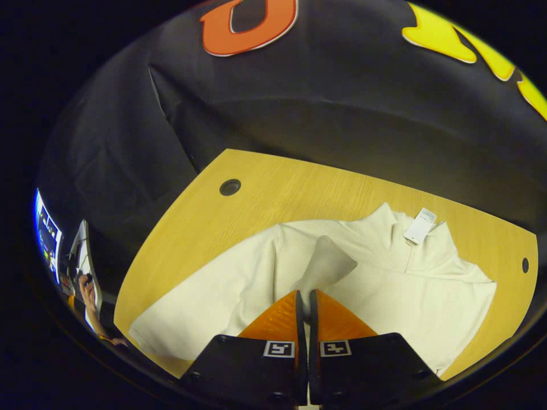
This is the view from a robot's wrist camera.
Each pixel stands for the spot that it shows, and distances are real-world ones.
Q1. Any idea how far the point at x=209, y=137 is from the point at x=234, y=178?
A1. Around 0.23 metres.

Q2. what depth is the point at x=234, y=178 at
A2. Around 0.45 metres.

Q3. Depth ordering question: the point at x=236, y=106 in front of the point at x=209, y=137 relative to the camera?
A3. Yes.

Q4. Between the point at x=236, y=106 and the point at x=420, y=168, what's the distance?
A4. Around 0.45 metres.

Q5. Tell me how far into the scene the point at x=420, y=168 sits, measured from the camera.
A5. Around 0.28 metres.

